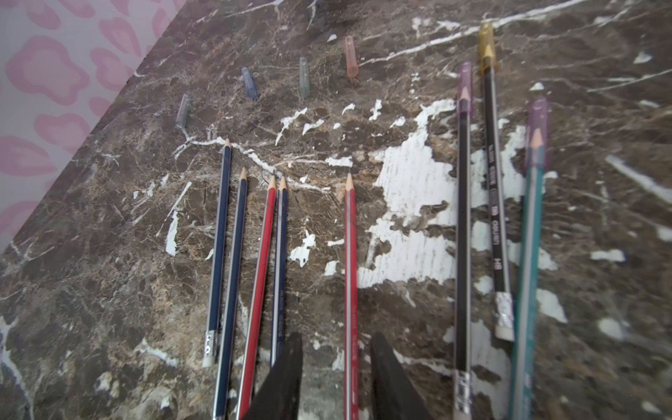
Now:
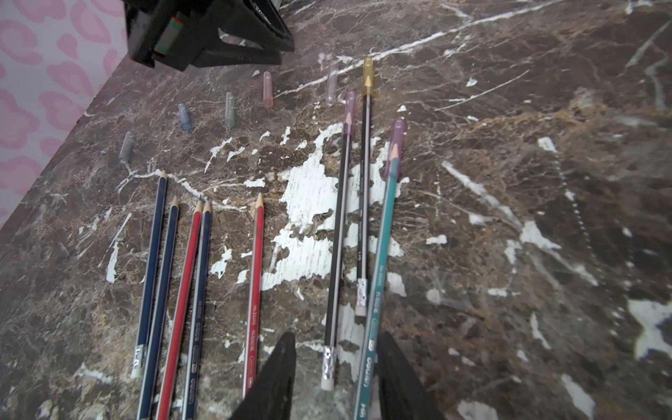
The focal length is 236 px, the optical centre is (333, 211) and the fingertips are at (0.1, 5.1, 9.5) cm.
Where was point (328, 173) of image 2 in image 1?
[438, 157]
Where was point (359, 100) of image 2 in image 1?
[475, 73]
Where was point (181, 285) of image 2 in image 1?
[257, 269]
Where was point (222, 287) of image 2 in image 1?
[306, 277]
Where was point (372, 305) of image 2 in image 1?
[526, 329]
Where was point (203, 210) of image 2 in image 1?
[279, 187]
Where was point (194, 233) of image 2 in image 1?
[269, 211]
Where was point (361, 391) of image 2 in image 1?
out of view
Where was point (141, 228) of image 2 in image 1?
[204, 199]
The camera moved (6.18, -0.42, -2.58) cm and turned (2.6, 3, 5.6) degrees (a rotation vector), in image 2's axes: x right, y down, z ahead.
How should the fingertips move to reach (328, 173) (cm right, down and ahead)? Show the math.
Same point in image 1: (438, 157)
Lens distortion: small
With the camera's turn undone = (438, 157) rotated by (-2.6, -3, -5.6) degrees = (418, 160)
Shift in x = 418 - 328 = 90 px
Pixels from centre = 418 - 333 = 85 px
Depth = (focal length * move right - pixels from centre * move ahead) / shift = (236 * 6.18 - 85 * (-2.58)) / 90 = (1458.48 - (-219.3)) / 90 = 1677.78 / 90 = 18.6 cm
Right of the camera: about -0.3 cm
Down from the camera: about -2.8 cm
Offset = (right, down, depth) - fingertips = (-0.3, -2.8, 18.6) - (0.1, 5.1, 9.5) = (-0.4, -7.9, 9.1) cm
Would the fingertips close on that exact spot? no
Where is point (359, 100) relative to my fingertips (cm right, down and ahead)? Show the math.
Same point in image 1: (475, 73)
Lens distortion: small
With the camera's turn undone = (475, 73) rotated by (-2.6, -3, -5.6) degrees = (443, 79)
Shift in x = 443 - 359 = 84 px
Pixels from centre = 443 - 333 = 110 px
Depth = (focal length * move right - pixels from centre * move ahead) / shift = (236 * 6.18 - 110 * (-2.58)) / 84 = (1458.48 - (-283.8)) / 84 = 1742.28 / 84 = 20.7 cm
Right of the camera: about 2.4 cm
Down from the camera: about -9.1 cm
Offset = (right, down, depth) - fingertips = (2.4, -9.1, 20.7) - (0.1, 5.1, 9.5) = (2.3, -14.2, 11.2) cm
Would the fingertips close on that exact spot? no
